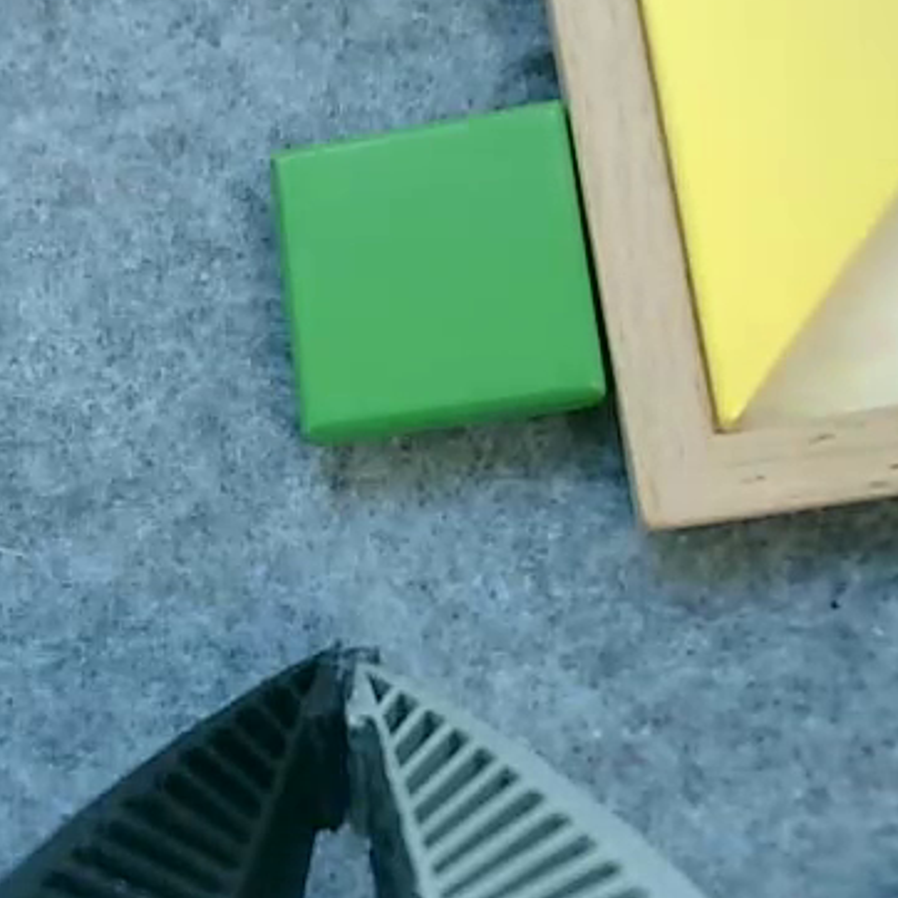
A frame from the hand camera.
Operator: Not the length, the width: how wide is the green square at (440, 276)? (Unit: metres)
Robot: 0.034
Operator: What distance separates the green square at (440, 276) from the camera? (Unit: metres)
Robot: 0.123
